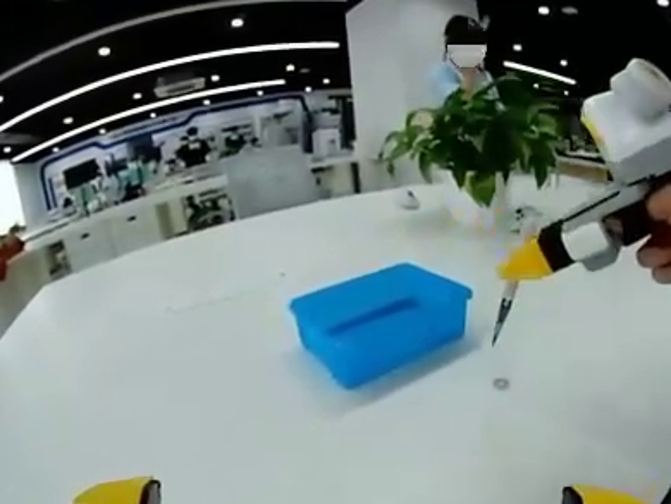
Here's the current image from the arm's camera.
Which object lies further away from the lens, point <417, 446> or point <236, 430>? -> point <236, 430>
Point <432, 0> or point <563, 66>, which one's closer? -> point <432, 0>
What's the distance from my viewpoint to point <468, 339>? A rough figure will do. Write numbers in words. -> thirty-seven centimetres
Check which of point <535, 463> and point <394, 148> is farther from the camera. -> point <394, 148>
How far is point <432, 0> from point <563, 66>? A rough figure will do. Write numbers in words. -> two hundred sixty-one centimetres
